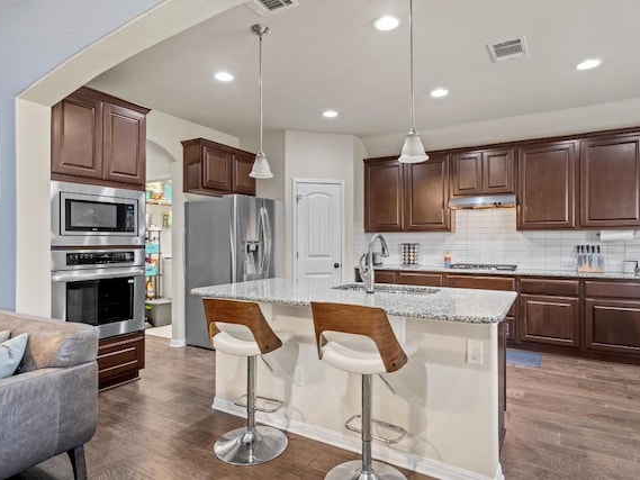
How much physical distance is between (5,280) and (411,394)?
108 inches

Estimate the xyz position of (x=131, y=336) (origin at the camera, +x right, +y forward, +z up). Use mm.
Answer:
(-1641, 3344, -841)

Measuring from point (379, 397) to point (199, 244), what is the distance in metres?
3.06

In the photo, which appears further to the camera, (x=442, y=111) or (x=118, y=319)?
(x=442, y=111)

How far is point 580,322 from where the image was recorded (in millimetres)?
3982

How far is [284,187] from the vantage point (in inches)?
200

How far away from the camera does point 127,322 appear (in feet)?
10.8

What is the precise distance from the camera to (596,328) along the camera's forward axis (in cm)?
391

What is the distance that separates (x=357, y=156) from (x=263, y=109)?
171 cm

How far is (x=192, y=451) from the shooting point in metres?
2.31

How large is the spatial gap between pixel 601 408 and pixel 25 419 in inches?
143

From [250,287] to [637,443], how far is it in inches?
107

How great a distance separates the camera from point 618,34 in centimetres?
272

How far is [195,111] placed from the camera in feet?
14.4

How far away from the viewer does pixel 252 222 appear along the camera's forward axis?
451 cm

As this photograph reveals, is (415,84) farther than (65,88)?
Yes

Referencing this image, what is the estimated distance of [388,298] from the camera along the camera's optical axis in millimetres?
2275

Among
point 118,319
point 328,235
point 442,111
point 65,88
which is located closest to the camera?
point 65,88

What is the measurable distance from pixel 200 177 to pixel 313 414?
3064 mm

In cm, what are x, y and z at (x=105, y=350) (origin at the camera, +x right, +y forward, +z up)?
(-175, 314, -90)

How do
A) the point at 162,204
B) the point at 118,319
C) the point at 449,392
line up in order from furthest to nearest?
1. the point at 162,204
2. the point at 118,319
3. the point at 449,392

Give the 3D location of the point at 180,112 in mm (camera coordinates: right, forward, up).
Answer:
(-1616, 4453, 1475)
